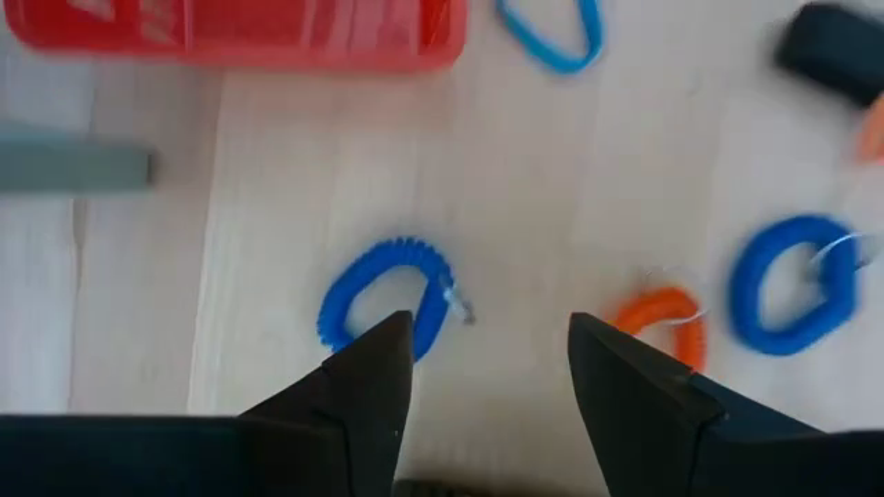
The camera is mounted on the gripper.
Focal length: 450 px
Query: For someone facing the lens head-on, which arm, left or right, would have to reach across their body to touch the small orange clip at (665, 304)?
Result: right
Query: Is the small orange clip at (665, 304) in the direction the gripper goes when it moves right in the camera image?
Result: yes
